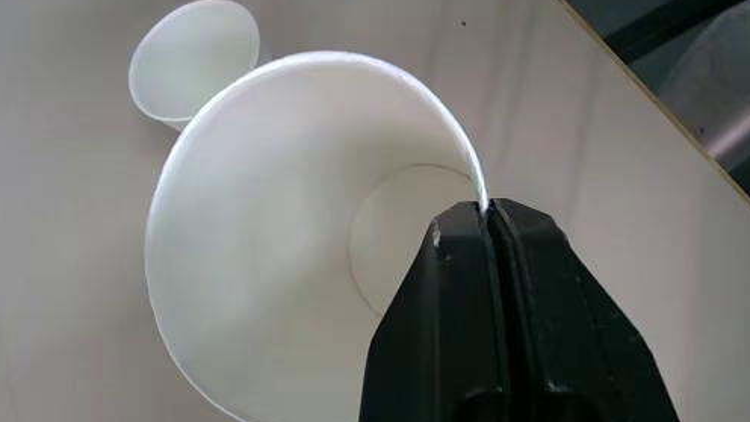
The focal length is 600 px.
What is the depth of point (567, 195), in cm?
31.1
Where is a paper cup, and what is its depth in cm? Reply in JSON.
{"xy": [304, 185], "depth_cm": 15.2}
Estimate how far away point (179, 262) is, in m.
0.12
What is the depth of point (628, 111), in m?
0.32
